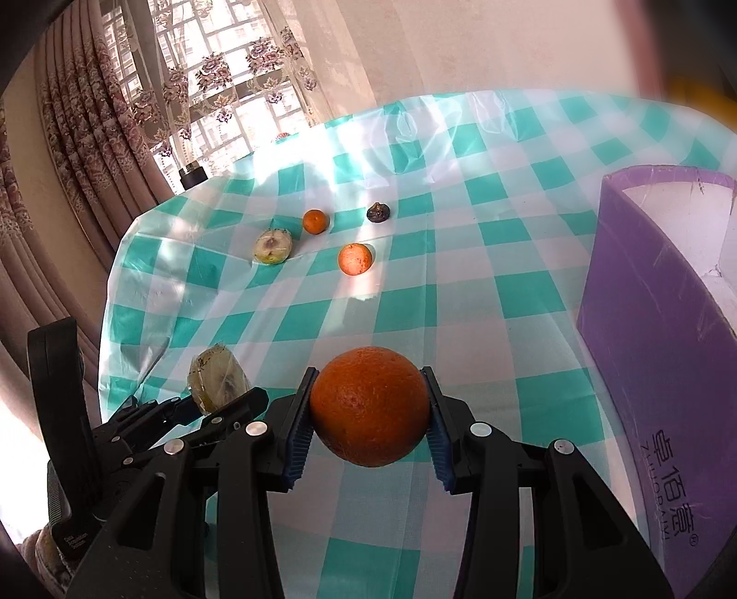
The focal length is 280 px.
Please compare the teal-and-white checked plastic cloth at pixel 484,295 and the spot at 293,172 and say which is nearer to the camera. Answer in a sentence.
The teal-and-white checked plastic cloth at pixel 484,295 is in front.
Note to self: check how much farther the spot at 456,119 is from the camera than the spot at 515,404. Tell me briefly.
Estimated 22.6 centimeters.
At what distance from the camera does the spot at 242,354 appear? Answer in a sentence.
The spot at 242,354 sits about 28.6 centimeters away.
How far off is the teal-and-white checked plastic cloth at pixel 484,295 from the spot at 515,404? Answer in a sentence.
My estimate is 10.7 centimeters.
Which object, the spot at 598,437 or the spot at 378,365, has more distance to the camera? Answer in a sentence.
The farther one is the spot at 598,437.
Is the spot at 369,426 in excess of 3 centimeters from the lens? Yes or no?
yes
